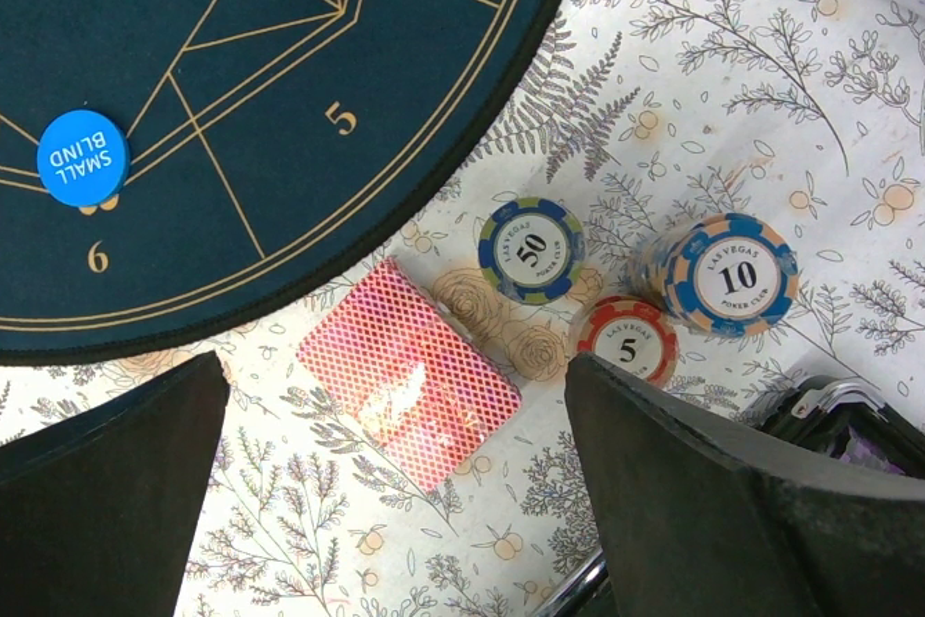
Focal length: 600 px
Q: Rotating the image by a half turn, which half holds the blue disc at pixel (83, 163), left or right?
A: right
Q: In a copy of this image mirrored top-to-bottom, is the red-backed card deck to the left or right of the blue disc?
A: right
